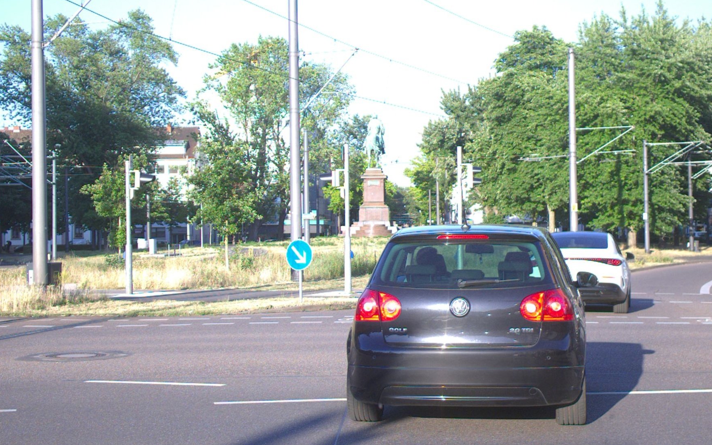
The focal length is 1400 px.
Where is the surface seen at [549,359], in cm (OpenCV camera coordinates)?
(127, 89, 916)

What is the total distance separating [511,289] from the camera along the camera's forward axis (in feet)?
30.6

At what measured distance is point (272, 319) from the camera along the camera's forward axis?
23.0 meters

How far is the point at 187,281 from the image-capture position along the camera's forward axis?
36970 millimetres

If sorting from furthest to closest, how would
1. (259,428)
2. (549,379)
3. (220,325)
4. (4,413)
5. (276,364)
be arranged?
(220,325) > (276,364) > (4,413) > (259,428) > (549,379)

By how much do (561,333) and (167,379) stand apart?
552 cm

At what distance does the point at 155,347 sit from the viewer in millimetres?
17301

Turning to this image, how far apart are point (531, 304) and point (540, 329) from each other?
177 mm

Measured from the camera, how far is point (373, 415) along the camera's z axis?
9.66 m

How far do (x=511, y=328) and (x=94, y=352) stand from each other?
8.71 metres

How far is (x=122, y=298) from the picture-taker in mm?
29942

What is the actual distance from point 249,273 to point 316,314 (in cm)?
1732

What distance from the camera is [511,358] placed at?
363 inches

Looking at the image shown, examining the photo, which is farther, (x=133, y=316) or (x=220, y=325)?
(x=133, y=316)

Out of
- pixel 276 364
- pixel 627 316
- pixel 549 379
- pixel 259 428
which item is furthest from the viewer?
pixel 627 316

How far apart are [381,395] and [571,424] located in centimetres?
132

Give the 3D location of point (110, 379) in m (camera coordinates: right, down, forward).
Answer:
(-2.42, 1.54, 13.78)

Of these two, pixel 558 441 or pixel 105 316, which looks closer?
pixel 558 441

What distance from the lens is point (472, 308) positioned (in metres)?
9.30

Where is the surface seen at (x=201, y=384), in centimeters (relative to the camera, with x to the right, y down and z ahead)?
(-145, 151, 1309)

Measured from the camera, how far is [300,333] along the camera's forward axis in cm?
1950

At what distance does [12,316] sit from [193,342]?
8.07 m

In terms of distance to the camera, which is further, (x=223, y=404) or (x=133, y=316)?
(x=133, y=316)
